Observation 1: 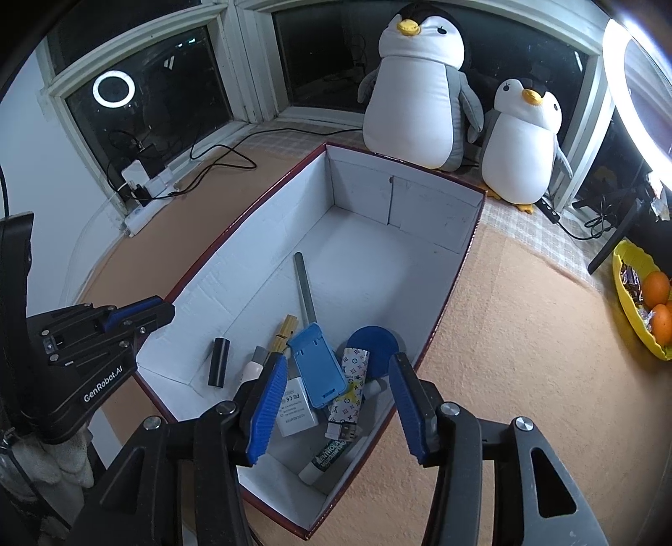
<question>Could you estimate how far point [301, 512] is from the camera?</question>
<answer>~11.8 centimetres.</answer>
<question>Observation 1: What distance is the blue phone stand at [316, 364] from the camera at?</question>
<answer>~22.2 centimetres.</answer>
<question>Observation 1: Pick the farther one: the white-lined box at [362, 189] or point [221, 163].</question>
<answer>Point [221, 163].</answer>
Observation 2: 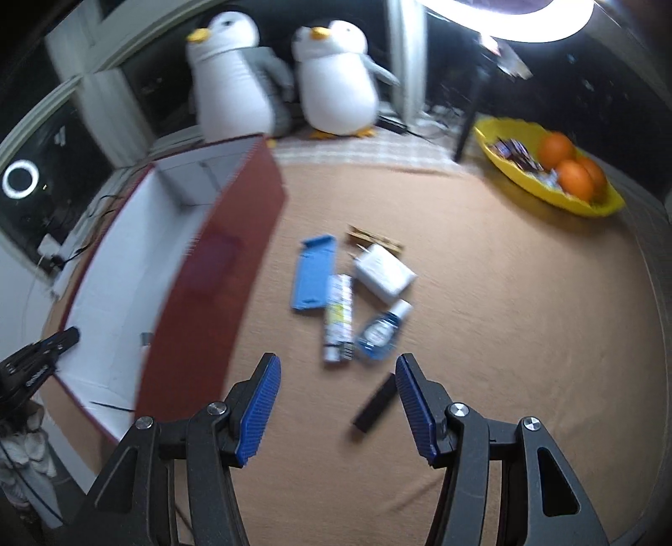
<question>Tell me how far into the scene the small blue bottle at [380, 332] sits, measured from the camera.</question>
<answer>~20.6 centimetres.</answer>
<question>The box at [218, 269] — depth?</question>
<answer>~19.8 centimetres.</answer>
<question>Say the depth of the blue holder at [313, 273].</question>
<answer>~25.0 centimetres.</answer>
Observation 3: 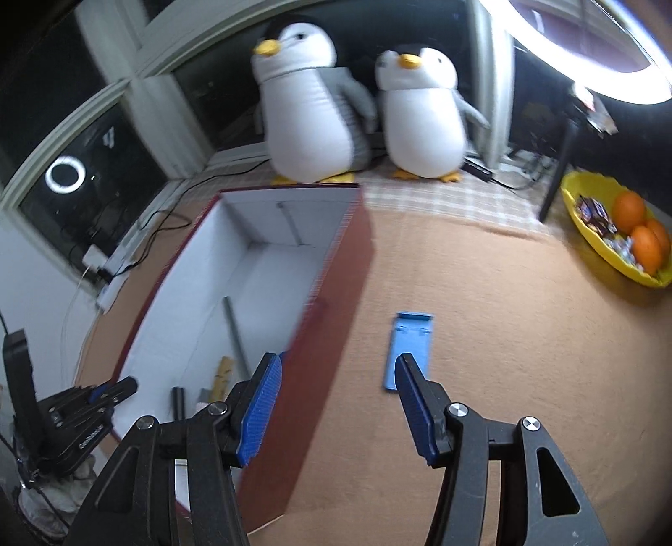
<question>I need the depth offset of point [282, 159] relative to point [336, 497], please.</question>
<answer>~20.1 centimetres.</answer>
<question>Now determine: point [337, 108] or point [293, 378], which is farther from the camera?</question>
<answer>Point [337, 108].</answer>
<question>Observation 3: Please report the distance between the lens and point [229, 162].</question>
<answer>~56.6 centimetres.</answer>
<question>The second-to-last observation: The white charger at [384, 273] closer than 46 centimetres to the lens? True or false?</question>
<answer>True.</answer>
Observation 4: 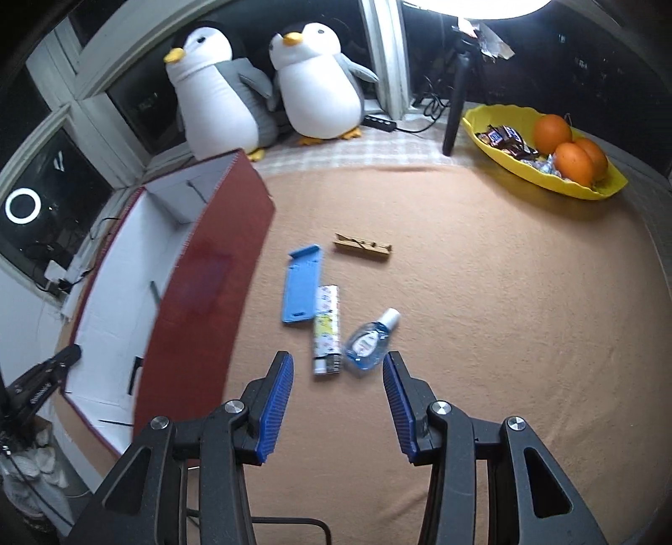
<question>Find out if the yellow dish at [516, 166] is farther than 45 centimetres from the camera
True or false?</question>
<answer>False.</answer>
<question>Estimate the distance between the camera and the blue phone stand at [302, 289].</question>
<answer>~24.5 centimetres.</answer>
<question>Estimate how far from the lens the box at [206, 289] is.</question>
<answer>~20.2 centimetres.</answer>
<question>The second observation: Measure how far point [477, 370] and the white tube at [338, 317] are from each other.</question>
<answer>~13.3 centimetres.</answer>
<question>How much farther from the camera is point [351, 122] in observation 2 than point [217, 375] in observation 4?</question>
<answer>12.7 centimetres.</answer>
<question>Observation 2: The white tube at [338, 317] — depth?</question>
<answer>~22.4 centimetres.</answer>
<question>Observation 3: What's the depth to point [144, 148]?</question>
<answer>~46.9 centimetres.</answer>
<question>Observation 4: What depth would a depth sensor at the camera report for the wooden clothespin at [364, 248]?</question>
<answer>~25.1 centimetres.</answer>
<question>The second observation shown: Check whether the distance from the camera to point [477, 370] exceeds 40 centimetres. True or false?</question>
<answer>False.</answer>
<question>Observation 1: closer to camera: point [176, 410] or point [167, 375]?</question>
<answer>Point [176, 410].</answer>
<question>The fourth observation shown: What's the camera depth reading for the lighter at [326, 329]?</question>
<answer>~22.2 centimetres.</answer>
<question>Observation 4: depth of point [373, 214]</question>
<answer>~28.2 centimetres.</answer>
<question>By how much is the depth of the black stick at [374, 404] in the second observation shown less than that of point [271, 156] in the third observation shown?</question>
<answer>21.4 centimetres.</answer>
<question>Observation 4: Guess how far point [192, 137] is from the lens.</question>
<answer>~35.5 centimetres.</answer>
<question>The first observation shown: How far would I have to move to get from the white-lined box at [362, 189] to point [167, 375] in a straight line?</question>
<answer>~30.0 centimetres.</answer>
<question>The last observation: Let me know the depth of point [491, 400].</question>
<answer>~17.3 centimetres.</answer>
